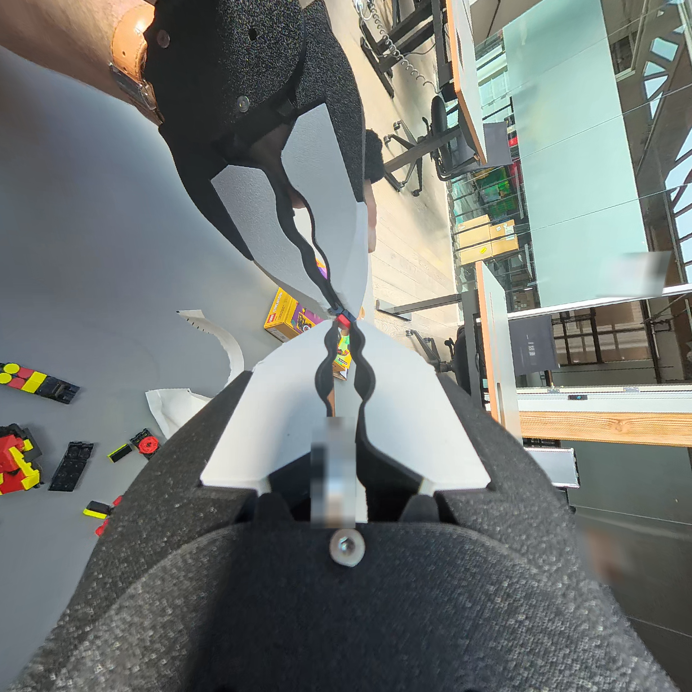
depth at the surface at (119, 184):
30.2 centimetres
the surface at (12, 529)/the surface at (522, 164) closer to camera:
the surface at (12, 529)
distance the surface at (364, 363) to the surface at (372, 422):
2.6 centimetres
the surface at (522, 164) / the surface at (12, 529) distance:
478.2 centimetres
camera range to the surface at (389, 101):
282.9 centimetres
